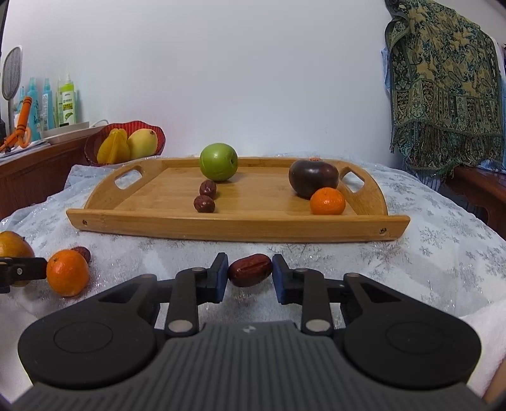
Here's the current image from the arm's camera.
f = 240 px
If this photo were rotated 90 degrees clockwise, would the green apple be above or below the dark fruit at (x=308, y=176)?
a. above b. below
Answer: a
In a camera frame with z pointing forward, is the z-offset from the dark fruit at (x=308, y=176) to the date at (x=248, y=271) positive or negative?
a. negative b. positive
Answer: a
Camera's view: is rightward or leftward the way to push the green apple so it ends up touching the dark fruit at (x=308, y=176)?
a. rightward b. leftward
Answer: a
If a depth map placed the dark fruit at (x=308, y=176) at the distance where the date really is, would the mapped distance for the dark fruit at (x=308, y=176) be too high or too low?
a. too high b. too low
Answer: b
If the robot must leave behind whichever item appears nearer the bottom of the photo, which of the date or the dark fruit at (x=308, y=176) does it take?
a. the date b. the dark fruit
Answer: b
